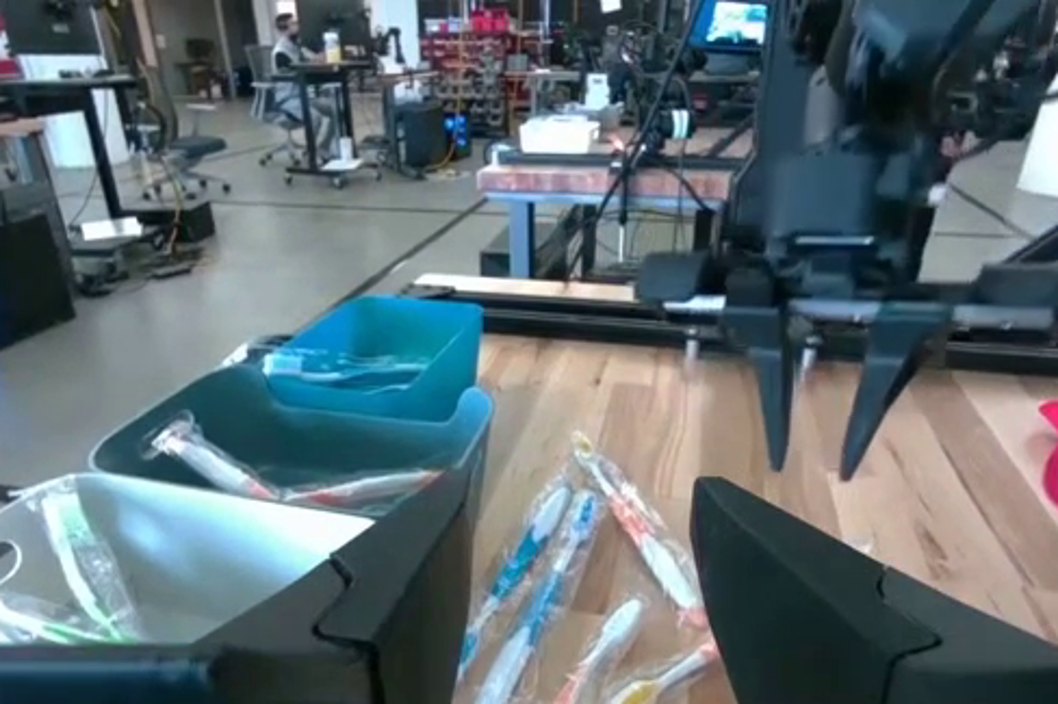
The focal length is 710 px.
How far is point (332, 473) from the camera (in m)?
0.486
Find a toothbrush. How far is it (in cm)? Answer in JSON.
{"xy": [549, 507], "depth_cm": 45.2}
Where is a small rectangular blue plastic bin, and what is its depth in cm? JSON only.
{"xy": [304, 445], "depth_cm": 48.6}
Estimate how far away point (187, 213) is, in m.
4.154
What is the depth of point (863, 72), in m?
0.291
